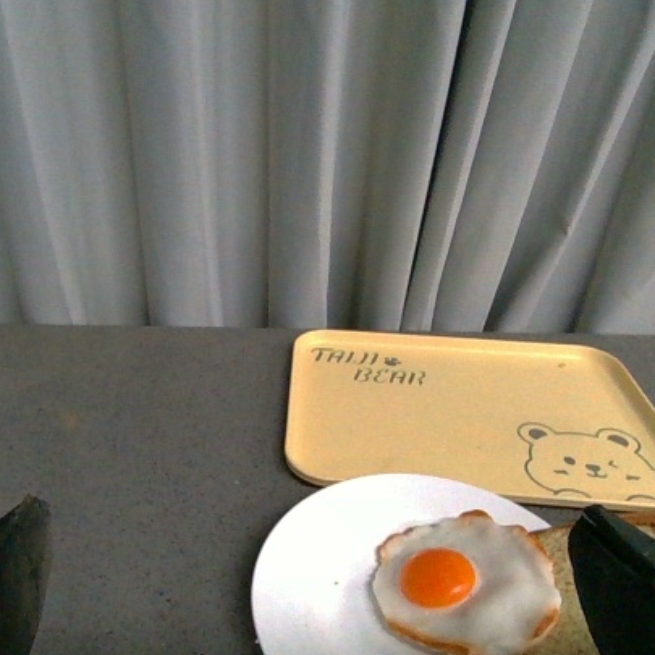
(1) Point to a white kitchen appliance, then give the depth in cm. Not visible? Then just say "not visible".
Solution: not visible
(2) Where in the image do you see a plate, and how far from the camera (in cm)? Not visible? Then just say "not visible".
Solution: [330, 621], 37 centimeters
